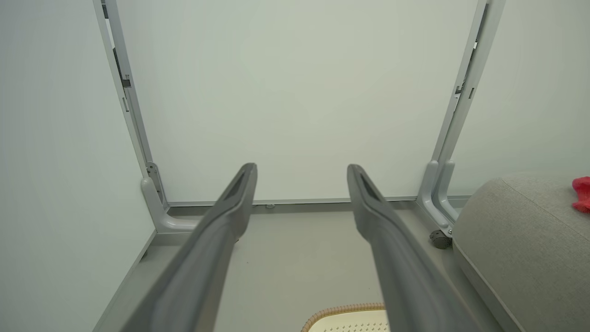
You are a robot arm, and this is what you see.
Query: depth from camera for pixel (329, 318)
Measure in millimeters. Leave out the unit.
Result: 420
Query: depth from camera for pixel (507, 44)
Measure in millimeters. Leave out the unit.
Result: 643
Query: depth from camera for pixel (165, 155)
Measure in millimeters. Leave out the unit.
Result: 706
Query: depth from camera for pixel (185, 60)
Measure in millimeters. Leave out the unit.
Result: 592
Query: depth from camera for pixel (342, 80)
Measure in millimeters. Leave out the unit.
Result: 655
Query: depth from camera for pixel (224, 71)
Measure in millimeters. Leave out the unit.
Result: 614
